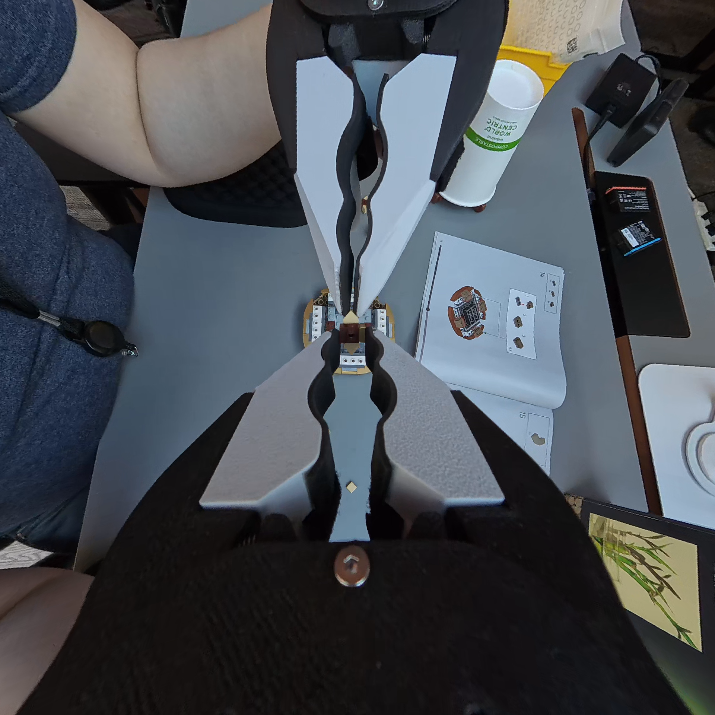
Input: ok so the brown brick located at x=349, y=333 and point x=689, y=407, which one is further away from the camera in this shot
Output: Point x=689, y=407.
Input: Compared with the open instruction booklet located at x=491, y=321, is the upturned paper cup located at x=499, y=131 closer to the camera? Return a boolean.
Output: True
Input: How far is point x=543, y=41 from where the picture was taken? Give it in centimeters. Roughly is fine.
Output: Depth: 35 centimeters.
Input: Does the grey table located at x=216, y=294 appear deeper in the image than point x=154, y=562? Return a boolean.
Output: True
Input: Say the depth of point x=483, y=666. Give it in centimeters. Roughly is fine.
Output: It's roughly 4 centimeters from the lens.
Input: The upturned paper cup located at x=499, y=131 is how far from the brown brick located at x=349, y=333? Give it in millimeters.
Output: Looks like 300 millimeters.
